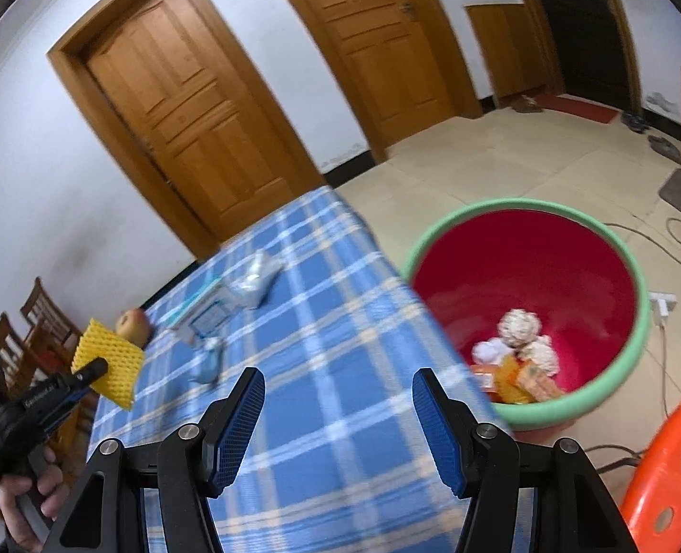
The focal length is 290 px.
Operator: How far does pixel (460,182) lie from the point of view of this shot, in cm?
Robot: Around 131.7cm.
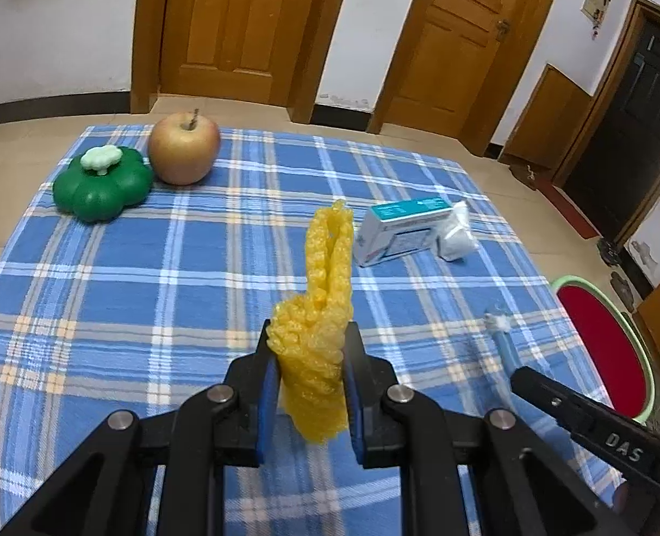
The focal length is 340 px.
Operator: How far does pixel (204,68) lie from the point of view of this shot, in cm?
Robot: Around 153.8cm.
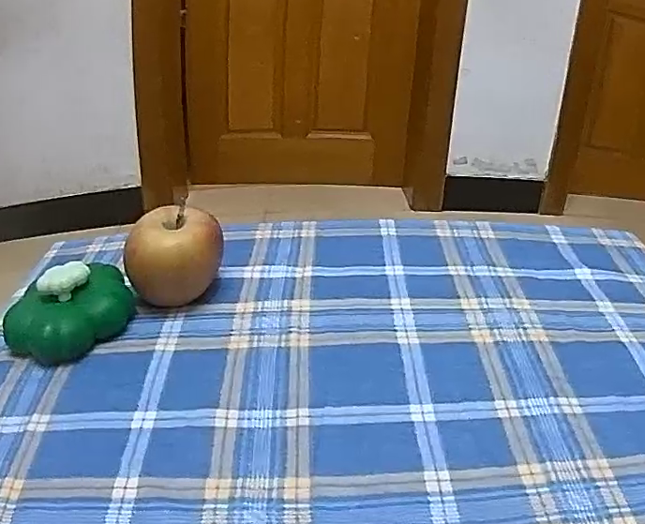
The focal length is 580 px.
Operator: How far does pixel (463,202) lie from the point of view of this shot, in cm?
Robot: Around 191.3cm.
